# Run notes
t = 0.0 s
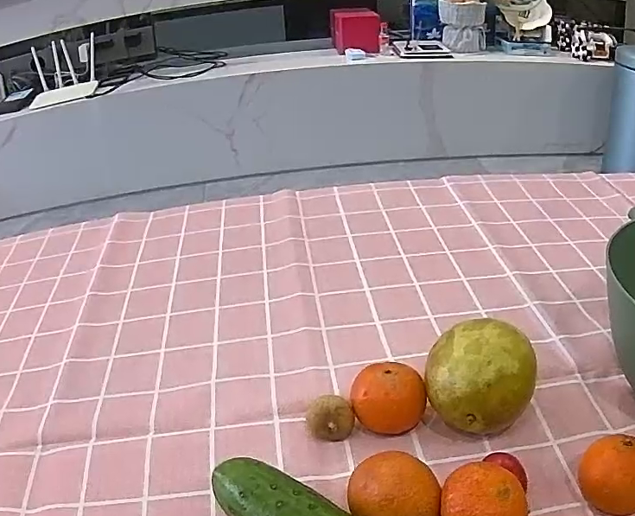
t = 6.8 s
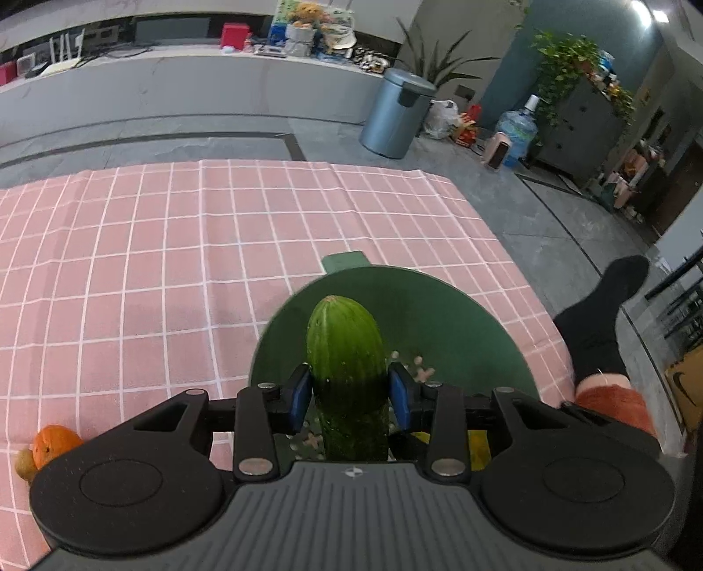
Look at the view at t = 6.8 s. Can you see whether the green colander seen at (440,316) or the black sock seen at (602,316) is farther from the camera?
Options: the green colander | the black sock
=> the black sock
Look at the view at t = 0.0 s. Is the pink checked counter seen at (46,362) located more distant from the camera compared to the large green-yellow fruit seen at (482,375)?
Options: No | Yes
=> Yes
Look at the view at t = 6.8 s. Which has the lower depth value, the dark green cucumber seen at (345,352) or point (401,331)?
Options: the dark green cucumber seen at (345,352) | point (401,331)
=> the dark green cucumber seen at (345,352)
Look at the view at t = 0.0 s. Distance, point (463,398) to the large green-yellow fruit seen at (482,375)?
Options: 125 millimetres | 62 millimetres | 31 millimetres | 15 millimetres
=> 15 millimetres
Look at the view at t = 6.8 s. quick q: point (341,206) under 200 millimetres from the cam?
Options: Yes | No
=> No
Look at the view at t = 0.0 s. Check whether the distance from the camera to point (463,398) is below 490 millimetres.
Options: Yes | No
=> Yes
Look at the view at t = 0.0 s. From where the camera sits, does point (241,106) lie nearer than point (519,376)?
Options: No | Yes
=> No
